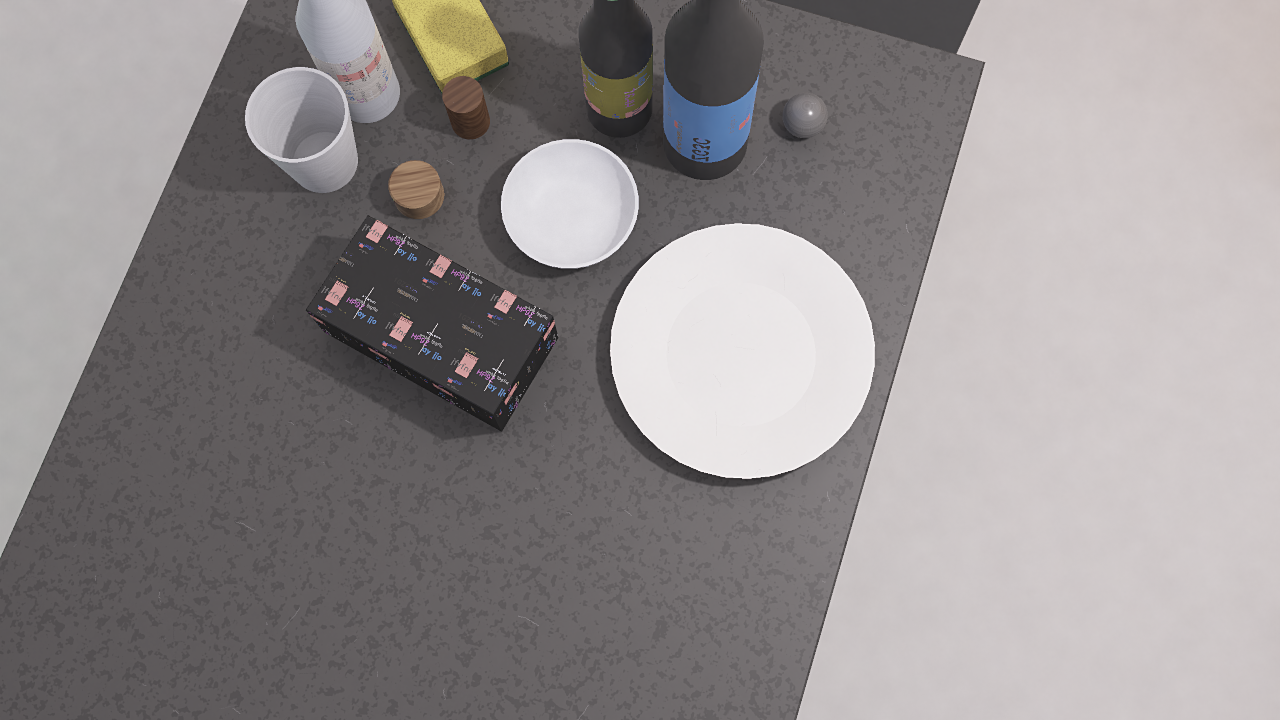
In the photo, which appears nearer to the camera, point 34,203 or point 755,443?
point 755,443

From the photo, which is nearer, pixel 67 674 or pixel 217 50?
pixel 67 674

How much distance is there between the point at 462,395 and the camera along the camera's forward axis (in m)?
1.098

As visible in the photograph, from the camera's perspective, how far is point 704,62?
1.020m

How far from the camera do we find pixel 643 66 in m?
1.116

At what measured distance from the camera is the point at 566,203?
120.7 centimetres

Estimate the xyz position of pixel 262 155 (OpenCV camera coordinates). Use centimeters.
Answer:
(-33.8, -18.3, 122.6)

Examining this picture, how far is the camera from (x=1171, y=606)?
1776 millimetres

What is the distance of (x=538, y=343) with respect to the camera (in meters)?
1.117

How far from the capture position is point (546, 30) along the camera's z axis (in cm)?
125.5

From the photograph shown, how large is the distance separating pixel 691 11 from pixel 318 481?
494 millimetres

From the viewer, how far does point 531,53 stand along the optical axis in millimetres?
1249

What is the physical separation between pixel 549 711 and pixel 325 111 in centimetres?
54.7

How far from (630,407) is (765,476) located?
12.6 cm

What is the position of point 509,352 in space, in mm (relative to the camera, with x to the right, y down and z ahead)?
(-106, -6, 1106)

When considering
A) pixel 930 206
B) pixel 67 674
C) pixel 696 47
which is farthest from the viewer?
pixel 930 206

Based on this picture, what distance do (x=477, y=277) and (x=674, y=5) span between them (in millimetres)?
337

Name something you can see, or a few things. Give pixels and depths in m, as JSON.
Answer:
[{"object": "cup", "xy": [304, 127], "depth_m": 1.212}, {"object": "plate", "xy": [742, 351], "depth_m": 1.171}]
